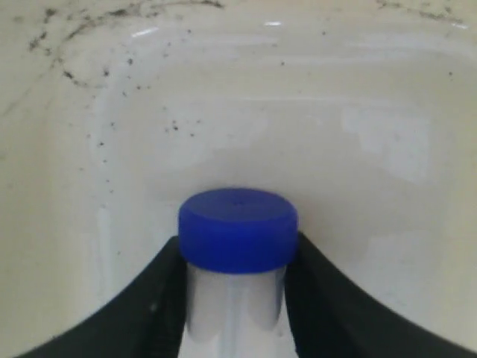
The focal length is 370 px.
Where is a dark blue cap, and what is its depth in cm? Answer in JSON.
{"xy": [234, 230], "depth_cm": 9.2}
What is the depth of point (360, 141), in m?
0.11
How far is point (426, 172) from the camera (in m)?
0.11
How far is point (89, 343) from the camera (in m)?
0.06
